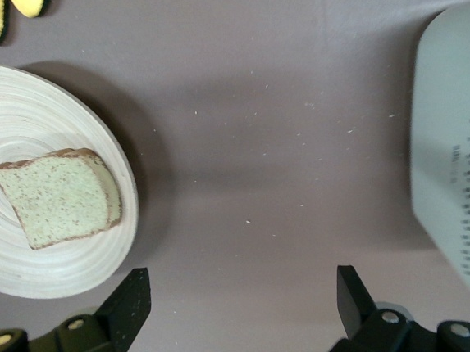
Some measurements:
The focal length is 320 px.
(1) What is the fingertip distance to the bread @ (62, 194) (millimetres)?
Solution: 305 mm
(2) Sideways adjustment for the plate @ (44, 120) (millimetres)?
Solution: 236 mm to the left
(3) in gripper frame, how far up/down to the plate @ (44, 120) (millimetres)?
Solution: 78 mm up
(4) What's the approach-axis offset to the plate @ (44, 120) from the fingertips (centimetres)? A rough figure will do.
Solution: 21 cm
